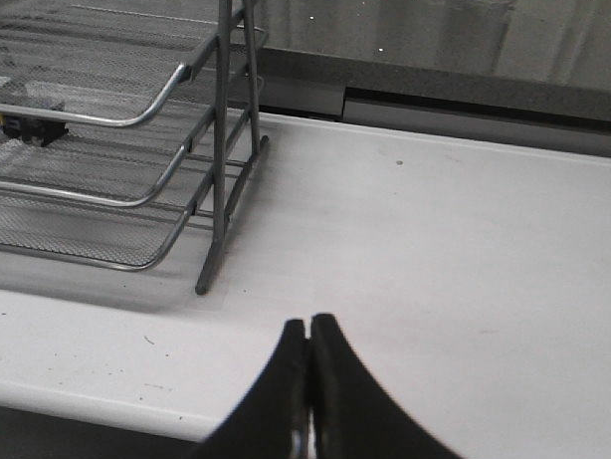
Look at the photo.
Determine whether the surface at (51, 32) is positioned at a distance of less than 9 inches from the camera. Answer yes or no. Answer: No.
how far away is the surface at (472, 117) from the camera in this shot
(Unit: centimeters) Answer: Approximately 66.6 centimeters.
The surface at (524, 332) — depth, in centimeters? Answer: Approximately 41.7 centimeters.
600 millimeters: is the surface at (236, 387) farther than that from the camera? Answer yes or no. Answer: No.
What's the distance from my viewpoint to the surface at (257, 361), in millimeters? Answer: Approximately 373 millimeters.
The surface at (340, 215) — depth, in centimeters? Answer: Approximately 52.8 centimeters.
